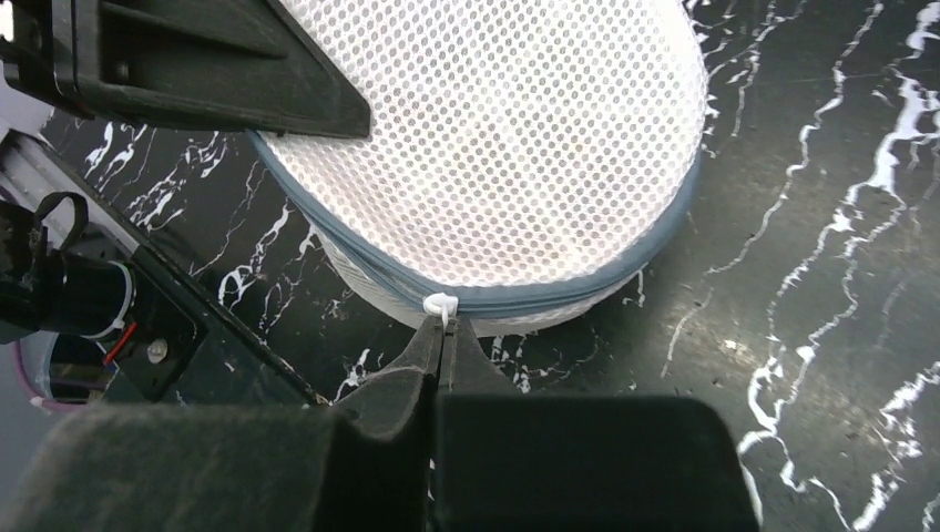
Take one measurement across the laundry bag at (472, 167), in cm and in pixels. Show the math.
Actual size ≈ 14.8 cm
Opposite edges: (271, 167), (697, 167)
Apparent size = 697 − 271 = 426 px
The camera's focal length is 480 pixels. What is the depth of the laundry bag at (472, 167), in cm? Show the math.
Depth = focal length × actual size ÷ apparent size = 480 × 14.8 ÷ 426 = 16.7 cm
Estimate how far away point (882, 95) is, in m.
0.249
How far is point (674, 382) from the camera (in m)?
0.248
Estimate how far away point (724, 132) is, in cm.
27.2
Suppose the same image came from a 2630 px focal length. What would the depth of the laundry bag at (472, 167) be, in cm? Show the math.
Depth = focal length × actual size ÷ apparent size = 2630 × 14.8 ÷ 426 = 91.4 cm
